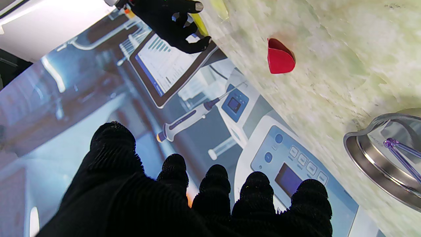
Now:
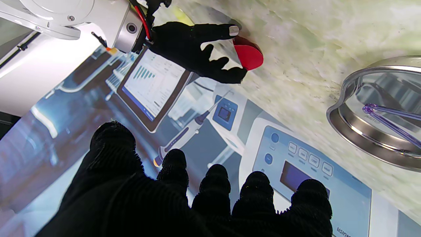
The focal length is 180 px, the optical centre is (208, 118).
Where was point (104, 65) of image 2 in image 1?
[120, 28]
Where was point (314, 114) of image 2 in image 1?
[329, 130]
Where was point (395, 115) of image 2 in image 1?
[416, 156]
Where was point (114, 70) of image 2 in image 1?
[130, 35]
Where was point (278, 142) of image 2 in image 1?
[281, 143]
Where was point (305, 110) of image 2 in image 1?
[320, 123]
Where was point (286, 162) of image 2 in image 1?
[284, 164]
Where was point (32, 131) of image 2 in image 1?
[40, 81]
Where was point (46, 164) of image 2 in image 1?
[52, 116]
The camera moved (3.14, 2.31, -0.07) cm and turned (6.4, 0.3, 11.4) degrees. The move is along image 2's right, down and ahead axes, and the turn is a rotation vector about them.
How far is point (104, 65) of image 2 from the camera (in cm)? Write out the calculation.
Match in image 1: (120, 28)
Lens distortion: small
Without the rotation = (120, 28) rotated by (-6.4, -0.3, -11.4) degrees = (109, 70)
Disparity in x = 109 - 104 = 5 px, too small to triangulate
Depth by eye ~ 104.4 cm
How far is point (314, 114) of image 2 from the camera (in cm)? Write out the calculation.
Match in image 1: (329, 130)
Lens distortion: small
Without the rotation = (329, 130) rotated by (-6.4, -0.3, -11.4) degrees = (330, 126)
Disparity in x = 330 - 314 = 16 px
Pixels from centre = 330 - 208 = 122 px
Depth = (focal length * move right - pixels from centre * move ahead) / disparity = (180 * 3.14 - 122 * (-0.07)) / 16 = (565.2 - (-8.54)) / 16 = 573.74 / 16 = 35.9 cm
